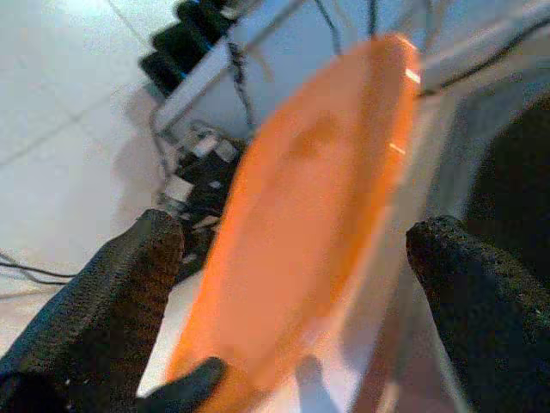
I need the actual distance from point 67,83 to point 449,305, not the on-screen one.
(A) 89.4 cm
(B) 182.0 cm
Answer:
A
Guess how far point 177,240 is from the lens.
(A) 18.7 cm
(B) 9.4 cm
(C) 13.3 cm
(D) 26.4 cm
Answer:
B
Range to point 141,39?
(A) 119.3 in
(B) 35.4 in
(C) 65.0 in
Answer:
B
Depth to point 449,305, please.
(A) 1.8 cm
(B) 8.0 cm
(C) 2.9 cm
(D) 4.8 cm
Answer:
B
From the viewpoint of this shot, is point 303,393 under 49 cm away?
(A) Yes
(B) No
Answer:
A
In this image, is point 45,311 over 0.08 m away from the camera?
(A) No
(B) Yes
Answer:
A
